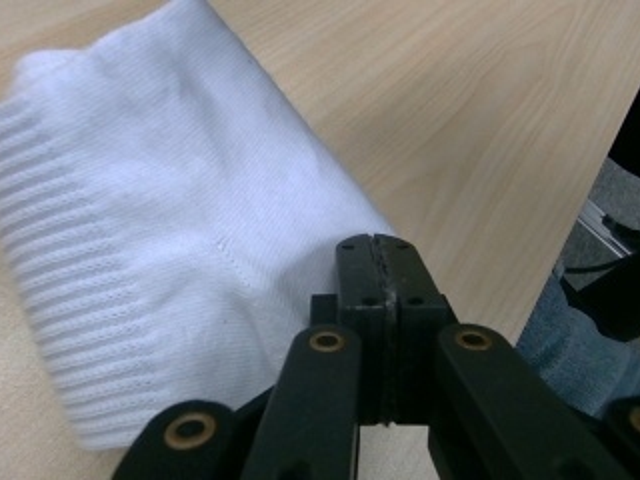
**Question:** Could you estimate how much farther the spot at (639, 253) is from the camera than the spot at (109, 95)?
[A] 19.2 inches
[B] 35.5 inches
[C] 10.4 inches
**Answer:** C

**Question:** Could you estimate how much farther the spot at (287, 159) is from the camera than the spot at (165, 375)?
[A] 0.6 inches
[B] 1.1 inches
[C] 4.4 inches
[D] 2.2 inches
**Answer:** B

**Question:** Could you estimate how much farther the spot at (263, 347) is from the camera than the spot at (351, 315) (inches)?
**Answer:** 0.9 inches

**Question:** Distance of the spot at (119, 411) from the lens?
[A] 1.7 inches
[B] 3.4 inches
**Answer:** B

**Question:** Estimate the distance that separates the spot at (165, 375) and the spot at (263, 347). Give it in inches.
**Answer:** 0.9 inches

